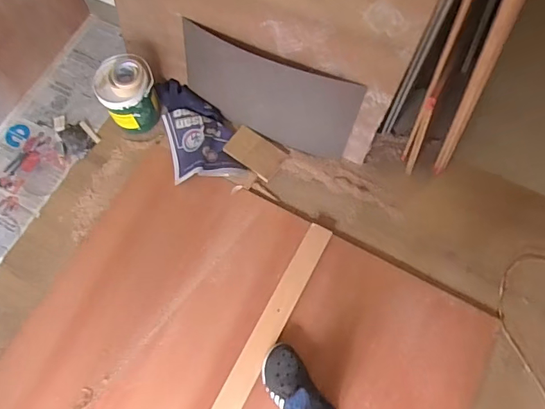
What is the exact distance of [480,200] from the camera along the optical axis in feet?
4.609

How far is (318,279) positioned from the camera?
4.426 feet

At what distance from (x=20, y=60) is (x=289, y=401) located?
1376mm

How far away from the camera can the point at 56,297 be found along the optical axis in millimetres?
1333

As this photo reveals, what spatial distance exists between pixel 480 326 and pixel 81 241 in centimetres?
121.8

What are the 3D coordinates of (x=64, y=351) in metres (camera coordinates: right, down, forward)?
(-0.598, 0.422, 1.270)

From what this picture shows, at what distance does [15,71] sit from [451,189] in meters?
1.492

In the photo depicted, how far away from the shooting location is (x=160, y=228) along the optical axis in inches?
54.90

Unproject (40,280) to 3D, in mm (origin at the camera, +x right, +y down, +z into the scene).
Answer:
(-717, 234, 1353)

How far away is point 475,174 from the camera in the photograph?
1421mm

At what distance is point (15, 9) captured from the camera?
137.6cm

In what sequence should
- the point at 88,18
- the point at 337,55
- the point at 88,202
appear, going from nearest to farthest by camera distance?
the point at 337,55
the point at 88,202
the point at 88,18

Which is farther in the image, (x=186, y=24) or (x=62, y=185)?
(x=62, y=185)

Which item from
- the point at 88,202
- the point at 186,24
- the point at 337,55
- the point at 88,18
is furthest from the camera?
the point at 88,18

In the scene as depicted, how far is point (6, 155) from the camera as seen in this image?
57.54 inches

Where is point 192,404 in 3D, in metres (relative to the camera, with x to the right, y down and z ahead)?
(-0.221, 0.546, 1.234)

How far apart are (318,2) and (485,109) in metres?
0.761

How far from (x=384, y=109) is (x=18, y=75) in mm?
1223

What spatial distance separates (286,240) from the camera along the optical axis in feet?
4.570

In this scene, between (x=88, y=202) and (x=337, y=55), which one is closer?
(x=337, y=55)

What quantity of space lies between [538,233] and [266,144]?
0.881 meters

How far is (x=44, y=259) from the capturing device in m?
1.370
